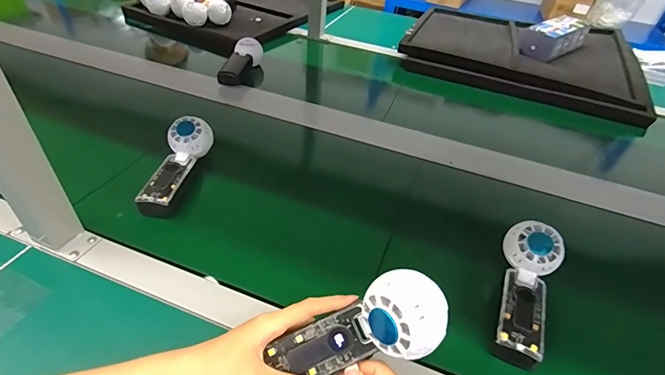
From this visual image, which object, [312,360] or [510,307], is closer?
[312,360]

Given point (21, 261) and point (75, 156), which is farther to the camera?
point (75, 156)

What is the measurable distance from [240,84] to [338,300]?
606 mm

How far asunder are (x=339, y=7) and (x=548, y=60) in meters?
0.685

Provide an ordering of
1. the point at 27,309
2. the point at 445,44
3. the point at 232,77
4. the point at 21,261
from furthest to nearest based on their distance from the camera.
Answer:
the point at 445,44 → the point at 232,77 → the point at 21,261 → the point at 27,309

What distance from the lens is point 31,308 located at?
1.253 feet

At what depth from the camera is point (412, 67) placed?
0.973 meters

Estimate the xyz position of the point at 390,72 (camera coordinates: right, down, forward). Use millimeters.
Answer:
(160, -319, 1031)

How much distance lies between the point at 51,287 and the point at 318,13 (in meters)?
0.891

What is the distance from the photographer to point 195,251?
512mm

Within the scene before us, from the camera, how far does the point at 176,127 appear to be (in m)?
0.560

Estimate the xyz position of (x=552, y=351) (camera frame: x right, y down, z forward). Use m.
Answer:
(0.274, 0.204, 0.464)

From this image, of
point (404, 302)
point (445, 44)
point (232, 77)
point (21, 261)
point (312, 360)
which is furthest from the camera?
point (445, 44)

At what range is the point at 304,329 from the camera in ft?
1.047

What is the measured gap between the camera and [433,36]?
1006mm

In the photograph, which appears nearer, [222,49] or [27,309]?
[27,309]

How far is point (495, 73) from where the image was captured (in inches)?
34.08

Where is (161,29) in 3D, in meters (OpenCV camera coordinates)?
(-0.478, -0.441, 1.039)

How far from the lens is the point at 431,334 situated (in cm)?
27.1

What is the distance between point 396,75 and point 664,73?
68.6cm

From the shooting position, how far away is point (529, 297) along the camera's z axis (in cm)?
40.9

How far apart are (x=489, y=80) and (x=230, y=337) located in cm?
83.3

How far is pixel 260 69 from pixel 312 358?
0.761 m
